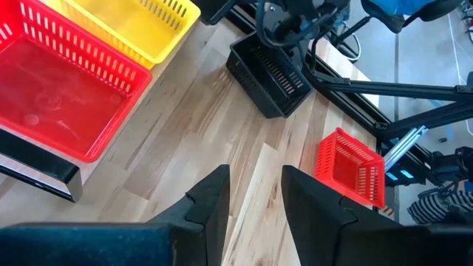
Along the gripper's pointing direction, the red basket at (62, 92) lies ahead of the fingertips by 18.7 cm.
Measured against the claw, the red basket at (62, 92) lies left.
